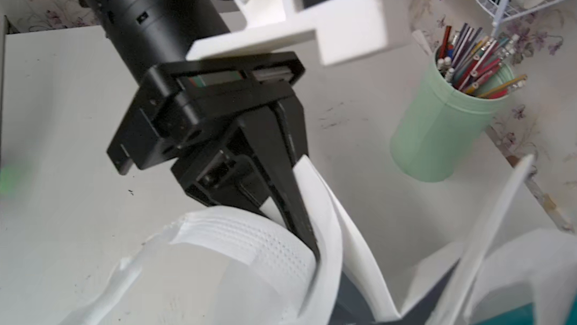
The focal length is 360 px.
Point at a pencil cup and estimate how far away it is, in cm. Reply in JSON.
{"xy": [445, 120], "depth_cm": 44.6}
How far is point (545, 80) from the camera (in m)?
0.557
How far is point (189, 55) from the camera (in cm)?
15.9
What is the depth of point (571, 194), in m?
0.548
